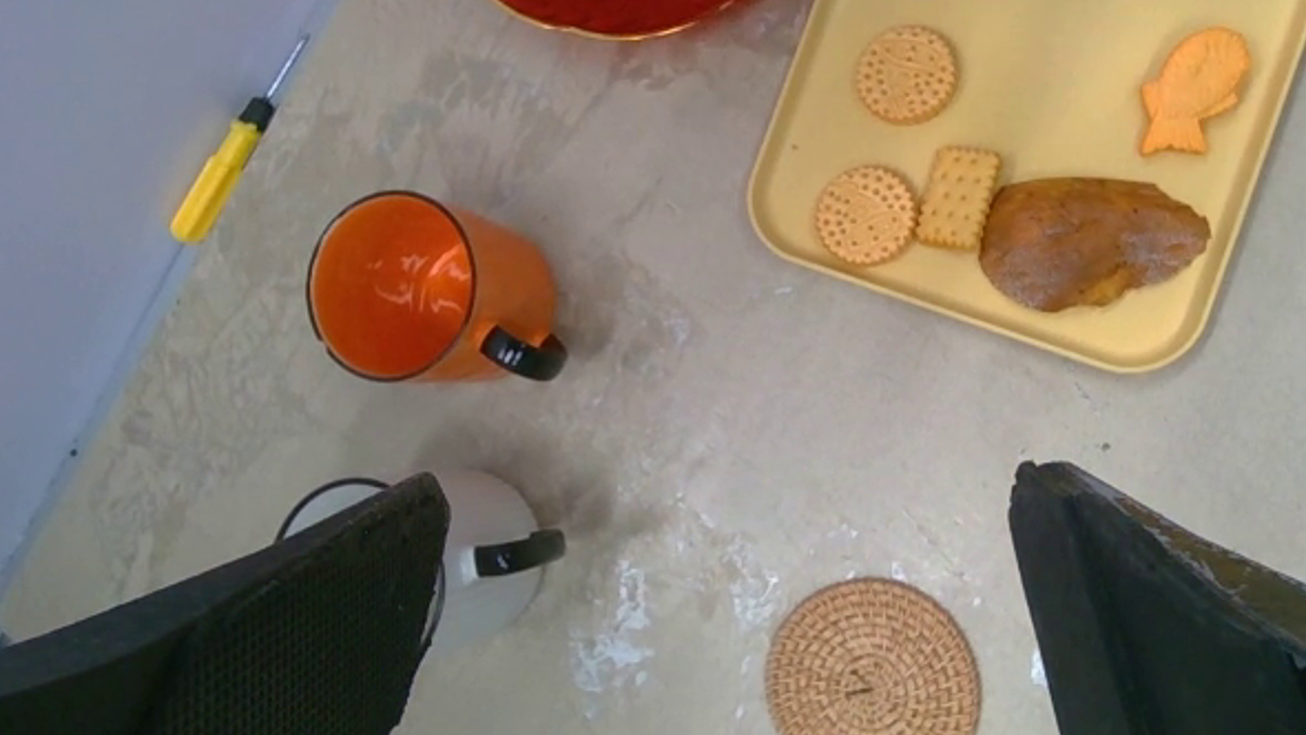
[request] In this wrist photo, which way must the orange mug be shifted sideways to sit at the horizontal centre? Answer in JSON.
[reply] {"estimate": "right"}
[request] if the fingers only open to 50 mm, is the orange mug narrow enough for them? Answer in JSON.
[reply] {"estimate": false}
